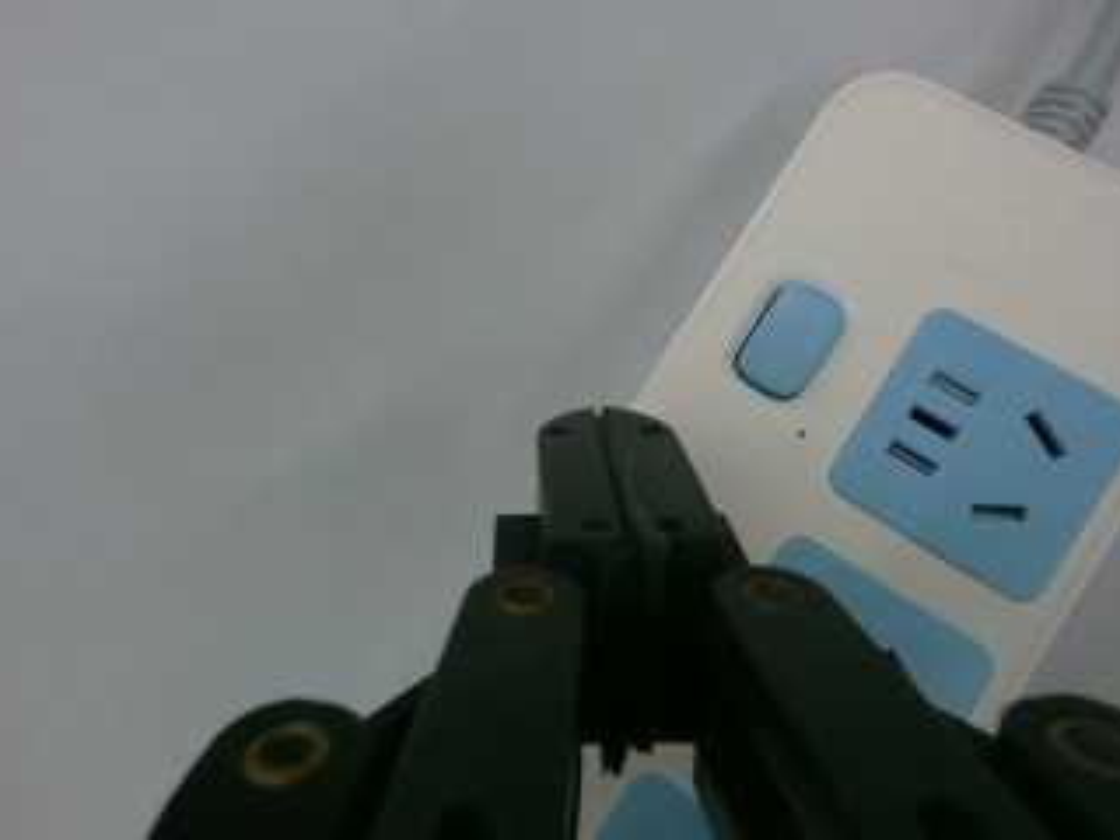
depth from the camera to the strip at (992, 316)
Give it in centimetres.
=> approx. 11.8cm
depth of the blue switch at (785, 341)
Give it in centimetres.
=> approx. 12.0cm
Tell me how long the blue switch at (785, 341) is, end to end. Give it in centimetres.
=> approx. 1.9cm
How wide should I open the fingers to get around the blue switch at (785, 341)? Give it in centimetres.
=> approx. 1.2cm
